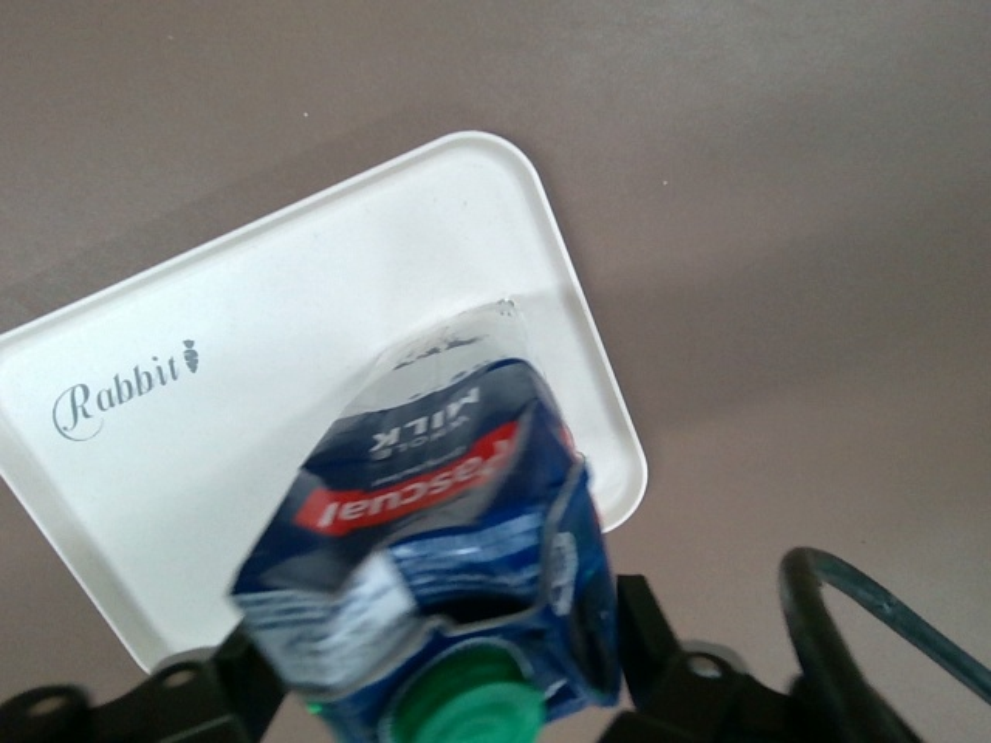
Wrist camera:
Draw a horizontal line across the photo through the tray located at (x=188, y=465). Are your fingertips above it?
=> No.
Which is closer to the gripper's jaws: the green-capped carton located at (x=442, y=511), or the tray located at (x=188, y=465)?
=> Closer one's the green-capped carton.
